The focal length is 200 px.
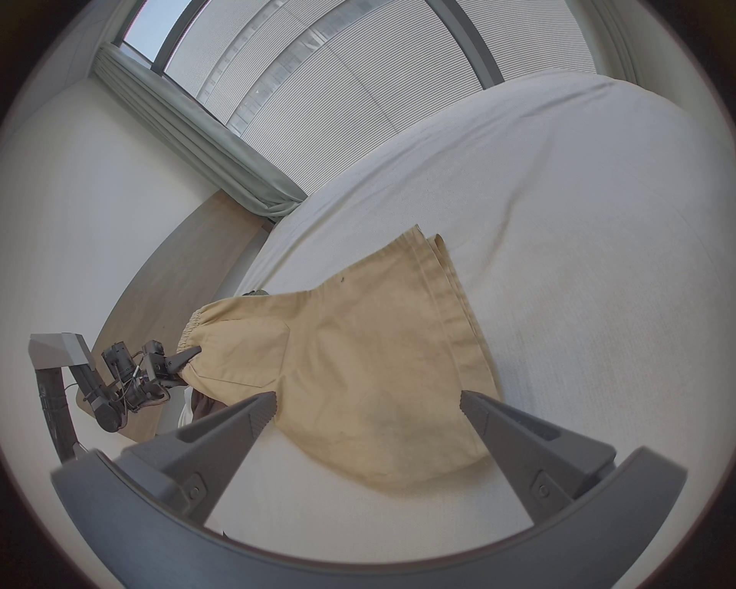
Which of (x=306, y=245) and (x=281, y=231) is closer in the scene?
(x=306, y=245)

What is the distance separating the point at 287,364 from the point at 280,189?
1.240m

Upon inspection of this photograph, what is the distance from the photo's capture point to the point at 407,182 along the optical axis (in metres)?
0.384

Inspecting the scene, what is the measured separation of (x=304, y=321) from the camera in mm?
309

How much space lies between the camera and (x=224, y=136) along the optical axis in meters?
0.812

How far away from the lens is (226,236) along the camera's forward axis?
1015 mm

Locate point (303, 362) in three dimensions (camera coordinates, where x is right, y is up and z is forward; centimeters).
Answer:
(-8.8, -9.3, 25.7)

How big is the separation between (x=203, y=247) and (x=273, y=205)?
1.714 feet

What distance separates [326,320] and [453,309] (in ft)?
0.568

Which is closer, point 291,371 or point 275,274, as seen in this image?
point 291,371

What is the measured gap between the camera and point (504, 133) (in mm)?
273

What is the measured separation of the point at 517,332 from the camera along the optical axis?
0.419 ft

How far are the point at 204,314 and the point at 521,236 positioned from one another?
18.80 inches

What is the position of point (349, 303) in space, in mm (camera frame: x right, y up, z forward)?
(-23, -10, 261)

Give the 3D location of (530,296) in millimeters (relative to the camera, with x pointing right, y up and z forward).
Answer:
(133, -1, 133)

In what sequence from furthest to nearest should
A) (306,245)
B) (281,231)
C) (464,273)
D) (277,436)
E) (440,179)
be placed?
(281,231), (306,245), (440,179), (277,436), (464,273)

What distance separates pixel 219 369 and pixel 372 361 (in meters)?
0.220

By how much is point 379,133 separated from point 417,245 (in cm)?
112.2

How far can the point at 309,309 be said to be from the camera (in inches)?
12.39

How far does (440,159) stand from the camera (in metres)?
0.358

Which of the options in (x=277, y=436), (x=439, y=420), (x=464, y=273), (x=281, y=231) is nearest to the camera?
(x=439, y=420)

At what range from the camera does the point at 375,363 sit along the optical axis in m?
0.197

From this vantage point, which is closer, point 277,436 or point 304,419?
point 304,419
